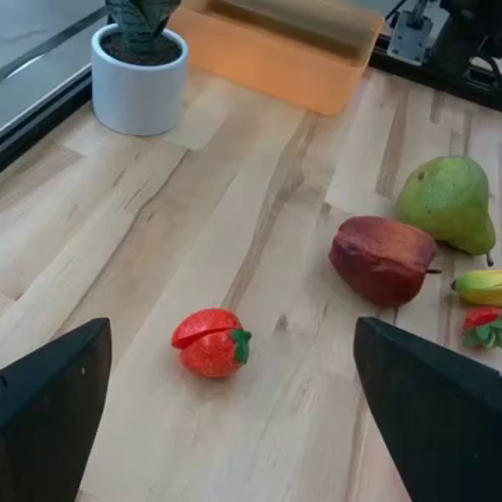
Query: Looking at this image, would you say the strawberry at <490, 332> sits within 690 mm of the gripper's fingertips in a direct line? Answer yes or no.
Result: Yes
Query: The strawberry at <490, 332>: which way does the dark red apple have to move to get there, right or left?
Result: Right
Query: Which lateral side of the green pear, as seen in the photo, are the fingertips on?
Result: Left
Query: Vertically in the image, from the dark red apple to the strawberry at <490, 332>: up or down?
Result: Down
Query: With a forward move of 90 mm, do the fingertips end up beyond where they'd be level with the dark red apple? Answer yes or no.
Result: No
